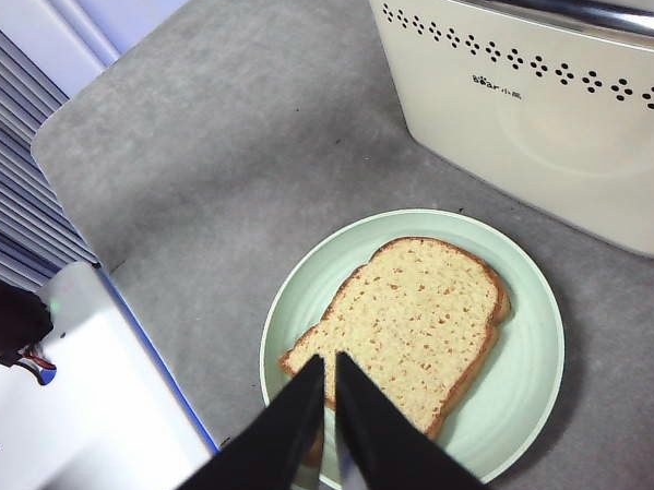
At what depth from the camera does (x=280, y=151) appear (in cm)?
49.3

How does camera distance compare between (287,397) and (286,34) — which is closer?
(287,397)

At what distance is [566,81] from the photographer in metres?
0.239

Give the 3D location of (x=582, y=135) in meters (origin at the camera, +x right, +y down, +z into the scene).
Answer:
(0.132, -0.057, 0.256)

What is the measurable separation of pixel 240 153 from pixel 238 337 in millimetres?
207

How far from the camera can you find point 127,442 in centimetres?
39.5

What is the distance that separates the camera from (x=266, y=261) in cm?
42.7

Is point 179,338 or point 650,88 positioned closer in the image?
point 650,88

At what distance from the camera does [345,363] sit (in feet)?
0.365

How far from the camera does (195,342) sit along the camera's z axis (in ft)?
1.341

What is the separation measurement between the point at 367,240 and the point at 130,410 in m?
0.242

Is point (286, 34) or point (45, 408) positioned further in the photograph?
point (286, 34)

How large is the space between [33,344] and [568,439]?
47.0 cm

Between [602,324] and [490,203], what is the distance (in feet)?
0.390

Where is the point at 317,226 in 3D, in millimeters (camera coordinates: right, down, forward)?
(-9, -16, 429)

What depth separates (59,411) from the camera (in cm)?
43.4

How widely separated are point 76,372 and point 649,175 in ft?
1.520

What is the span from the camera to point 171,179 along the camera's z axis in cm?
52.8

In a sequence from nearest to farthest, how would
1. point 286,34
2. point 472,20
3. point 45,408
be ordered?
point 472,20
point 45,408
point 286,34

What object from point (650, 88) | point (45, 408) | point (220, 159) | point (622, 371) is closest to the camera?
point (650, 88)

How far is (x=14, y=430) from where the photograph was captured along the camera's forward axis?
1.445 ft

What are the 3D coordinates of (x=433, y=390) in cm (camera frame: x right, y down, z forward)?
(6.5, 8.8, 29.9)

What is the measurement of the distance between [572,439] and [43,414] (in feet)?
1.394
